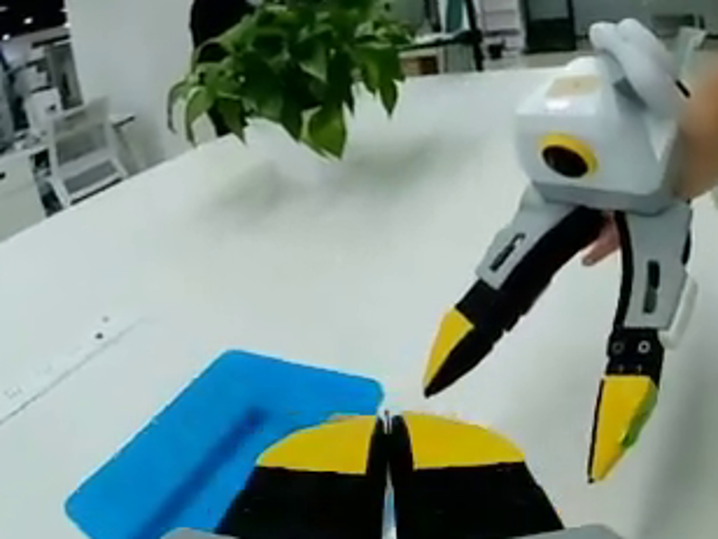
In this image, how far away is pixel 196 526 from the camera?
0.257 m

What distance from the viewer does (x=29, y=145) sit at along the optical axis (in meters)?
2.364

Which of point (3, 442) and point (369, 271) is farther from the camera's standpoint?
point (369, 271)

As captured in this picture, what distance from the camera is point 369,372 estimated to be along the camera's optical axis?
0.373m

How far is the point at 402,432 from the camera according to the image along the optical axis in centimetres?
10.9

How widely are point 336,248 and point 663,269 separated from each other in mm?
418

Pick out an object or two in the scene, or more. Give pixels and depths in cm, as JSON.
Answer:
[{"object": "potted plant", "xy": [294, 61], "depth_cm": 63.2}, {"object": "container", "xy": [215, 449], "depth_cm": 31.2}]

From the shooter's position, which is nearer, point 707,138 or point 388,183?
point 707,138

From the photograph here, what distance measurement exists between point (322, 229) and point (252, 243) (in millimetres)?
94

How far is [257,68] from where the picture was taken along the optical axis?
669 mm

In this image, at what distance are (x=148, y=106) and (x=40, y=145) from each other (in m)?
0.848

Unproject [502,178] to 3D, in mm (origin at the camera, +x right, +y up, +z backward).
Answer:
(208, 129, -682)

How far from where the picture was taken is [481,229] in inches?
21.82

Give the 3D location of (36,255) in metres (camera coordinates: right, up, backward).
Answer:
(-0.567, 0.002, -0.732)

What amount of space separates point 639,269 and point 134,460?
0.291 m

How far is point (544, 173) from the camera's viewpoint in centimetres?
22.5

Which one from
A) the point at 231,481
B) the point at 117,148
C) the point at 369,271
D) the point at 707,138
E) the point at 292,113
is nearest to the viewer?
the point at 707,138

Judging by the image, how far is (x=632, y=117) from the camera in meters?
0.180
